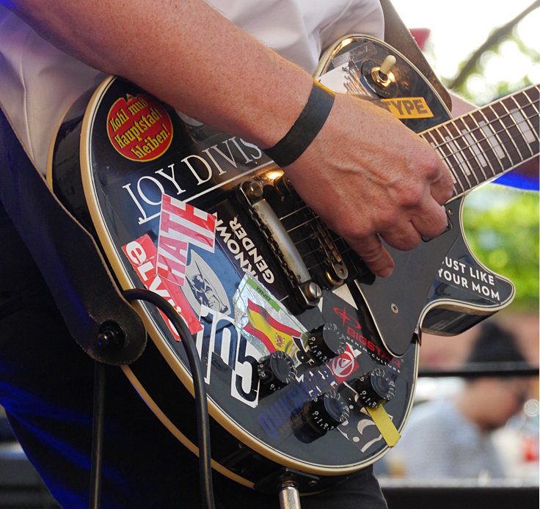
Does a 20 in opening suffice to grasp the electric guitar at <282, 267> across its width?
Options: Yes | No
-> Yes
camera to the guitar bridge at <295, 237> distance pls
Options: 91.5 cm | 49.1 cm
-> 91.5 cm
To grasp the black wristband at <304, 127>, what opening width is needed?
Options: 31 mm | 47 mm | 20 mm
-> 20 mm
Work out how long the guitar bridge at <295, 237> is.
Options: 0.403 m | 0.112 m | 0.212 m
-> 0.112 m
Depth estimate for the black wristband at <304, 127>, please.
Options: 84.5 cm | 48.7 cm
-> 84.5 cm
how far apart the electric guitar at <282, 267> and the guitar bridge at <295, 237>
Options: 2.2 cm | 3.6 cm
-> 3.6 cm
